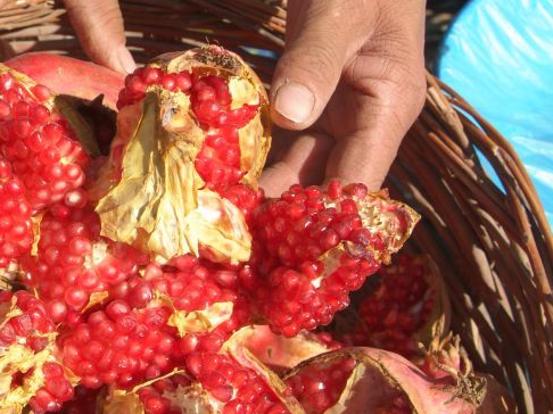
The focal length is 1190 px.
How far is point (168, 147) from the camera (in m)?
0.461
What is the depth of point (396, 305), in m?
0.569
